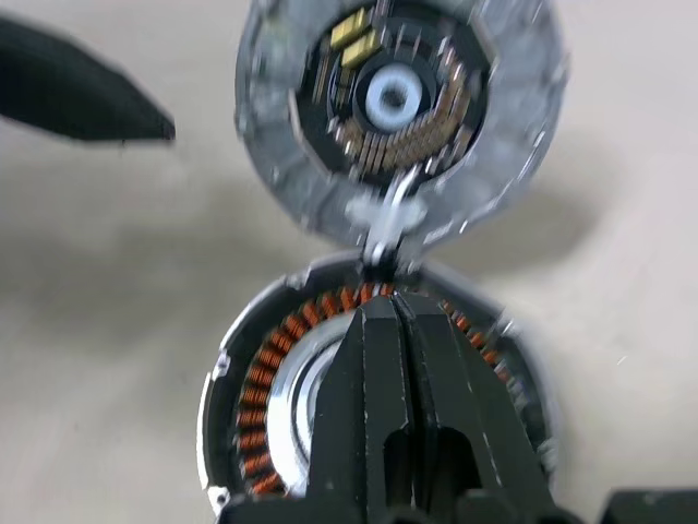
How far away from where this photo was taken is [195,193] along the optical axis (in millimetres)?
208

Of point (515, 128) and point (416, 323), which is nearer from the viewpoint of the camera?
point (416, 323)

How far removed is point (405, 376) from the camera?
7.0 cm

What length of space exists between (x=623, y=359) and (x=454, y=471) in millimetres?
126

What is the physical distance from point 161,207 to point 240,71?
0.097 meters

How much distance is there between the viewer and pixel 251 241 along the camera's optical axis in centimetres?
19.2

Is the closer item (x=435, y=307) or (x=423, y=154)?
(x=435, y=307)

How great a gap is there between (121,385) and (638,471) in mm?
184

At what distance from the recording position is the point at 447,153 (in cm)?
13.7

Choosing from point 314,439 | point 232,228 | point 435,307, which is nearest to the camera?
point 314,439

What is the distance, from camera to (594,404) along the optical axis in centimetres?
14.8

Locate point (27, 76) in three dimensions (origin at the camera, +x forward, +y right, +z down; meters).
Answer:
(0.112, -0.083, -0.049)

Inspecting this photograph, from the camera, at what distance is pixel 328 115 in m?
0.138

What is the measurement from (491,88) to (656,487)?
135 millimetres

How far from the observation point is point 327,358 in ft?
0.447

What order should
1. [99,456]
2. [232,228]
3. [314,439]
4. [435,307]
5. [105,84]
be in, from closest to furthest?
[314,439]
[435,307]
[105,84]
[99,456]
[232,228]

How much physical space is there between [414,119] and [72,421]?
16.4 centimetres

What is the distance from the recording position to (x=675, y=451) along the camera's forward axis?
0.140m

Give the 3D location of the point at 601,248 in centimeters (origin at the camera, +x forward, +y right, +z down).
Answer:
(17.7, 10.7, -0.6)

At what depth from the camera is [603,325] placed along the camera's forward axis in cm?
16.1

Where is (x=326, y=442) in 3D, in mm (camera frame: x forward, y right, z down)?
(61, -2, 26)

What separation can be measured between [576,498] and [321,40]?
164 mm
